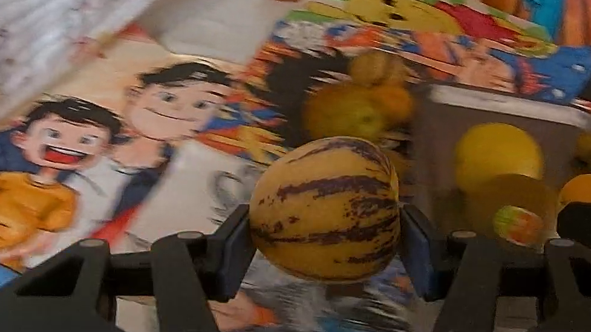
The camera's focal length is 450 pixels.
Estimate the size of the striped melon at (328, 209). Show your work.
True size ≈ 4.6 cm
Opposite edges: (250, 209), (398, 209)
Size in pixels = 398 - 250 = 148 px
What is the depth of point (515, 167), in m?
0.263
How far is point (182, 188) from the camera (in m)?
0.250
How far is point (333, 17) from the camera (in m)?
0.564
